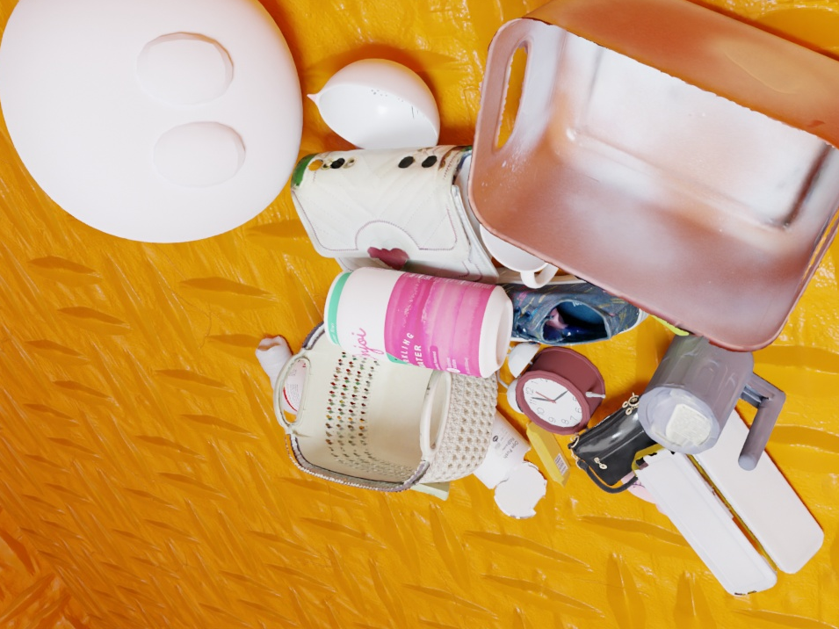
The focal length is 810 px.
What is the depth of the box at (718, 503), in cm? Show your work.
Opposite edges: (666, 450), (767, 590)
Actual size ≈ 17.9 cm
Size in pixels = √((767 − 666)² + (590 − 450)²) = 173 px
Distance = focal length × actual size / size in pixels = 810 × 17.9 / 173 = 83.8 cm
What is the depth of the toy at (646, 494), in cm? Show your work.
Opposite edges: (638, 498), (689, 460)
Actual size ≈ 7.1 cm
Size in pixels = √((689 − 638)² + (498 − 460)²) = 64 px
Distance = focal length × actual size / size in pixels = 810 × 7.1 / 64 = 89.9 cm
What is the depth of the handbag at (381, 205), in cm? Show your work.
Opposite edges: (299, 161), (496, 281)
Actual size ≈ 22.8 cm
Size in pixels = √((496 − 299)² + (281 − 161)²) = 231 px
Distance = focal length × actual size / size in pixels = 810 × 22.8 / 231 = 79.9 cm
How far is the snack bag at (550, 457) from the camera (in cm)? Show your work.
Opposite edges: (531, 422), (564, 484)
Actual size ≈ 8.6 cm
Size in pixels = √((564 − 531)² + (484 − 422)²) = 70 px
Distance = focal length × actual size / size in pixels = 810 × 8.6 / 70 = 99.5 cm
